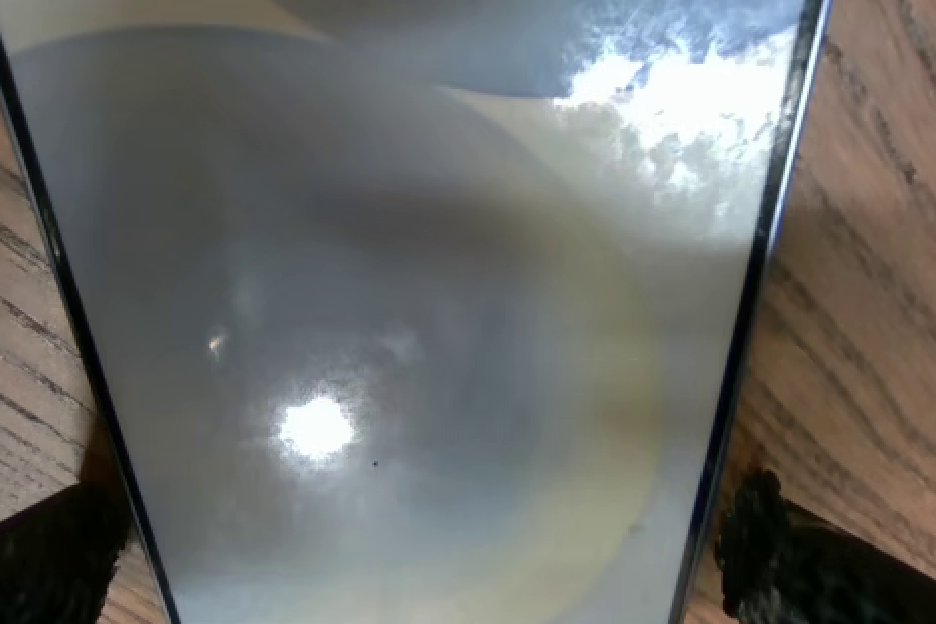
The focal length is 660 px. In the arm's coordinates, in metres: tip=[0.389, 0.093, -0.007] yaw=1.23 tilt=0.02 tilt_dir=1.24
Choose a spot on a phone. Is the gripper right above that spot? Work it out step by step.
Phone: at (409, 147)
Spot straight below the gripper: (424, 522)
Gap right in the picture ~ -0.002 m
Gap up in the picture ~ 0.056 m
Picture right, in the arm's axes = (cos(yaw), sin(yaw)) = (cos(1.23), sin(1.23)) = (0.334, 0.942)
Picture up, in the arm's axes = (-sin(yaw), cos(yaw)) = (-0.942, 0.334)
Move = gap right * picture right + gap up * picture up = -0.002 * (0.334, 0.942) + 0.056 * (-0.942, 0.334) = (-0.053, 0.017) m
Goal = tip + move = (0.389, 0.093) + (-0.053, 0.017) = (0.336, 0.110) m
Length of the move = sqrt((-0.053)**2 + 0.017**2) = 0.056 m
Lined up (within 0.02 m)? 0.056 >= 0.02, so no
